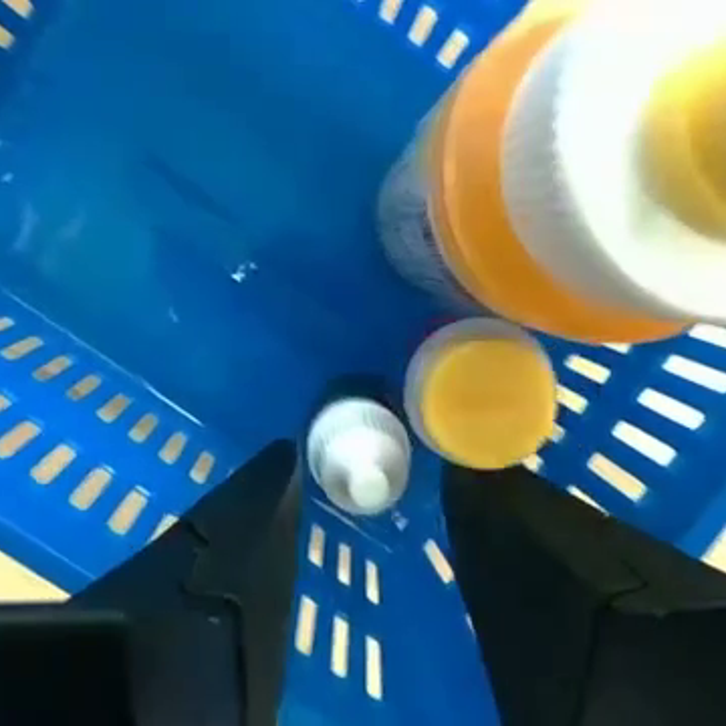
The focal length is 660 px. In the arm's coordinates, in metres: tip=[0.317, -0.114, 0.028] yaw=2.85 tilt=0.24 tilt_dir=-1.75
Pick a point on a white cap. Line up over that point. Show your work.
White cap: pixel (359, 446)
Spot straight below the gripper: (385, 471)
Error right in the picture ≈ -0.004 m
Error up in the picture ≈ 0.006 m
Picture right, in the arm's axes = (cos(yaw), sin(yaw)) = (cos(2.85), sin(2.85)) = (-0.958, 0.287)
Picture up, in the arm's axes = (-sin(yaw), cos(yaw)) = (-0.287, -0.958)
Move = error right · picture right + error up · picture up = -0.004 · (-0.958, 0.287) + 0.006 · (-0.287, -0.958) = (0.002, -0.007) m
Goal = tip + move = (0.317, -0.114) + (0.002, -0.007) = (0.319, -0.121) m
Distance to move = √(0.002² + (-0.007)²) = 0.007 m
Already lined up (within 0.02 m)? 0.007 < 0.02, so yes
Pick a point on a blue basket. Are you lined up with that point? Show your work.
Blue basket: pixel (37, 212)
Spot straight below the gripper: (385, 471)
Error right in the picture ≈ -0.071 m
Error up in the picture ≈ 0.045 m
Picture right, in the arm's axes = (cos(yaw), sin(yaw)) = (cos(2.85), sin(2.85)) = (-0.958, 0.287)
Picture up, in the arm's axes = (-sin(yaw), cos(yaw)) = (-0.287, -0.958)
Move = error right · picture right + error up · picture up = -0.071 · (-0.958, 0.287) + 0.045 · (-0.287, -0.958) = (0.055, -0.063) m
Goal = tip + move = (0.317, -0.114) + (0.055, -0.063) = (0.372, -0.177) m
Distance to move = √(0.055² + (-0.063)²) = 0.084 m
Lined up (within 0.02 m)? 0.084 ≥ 0.02, so no
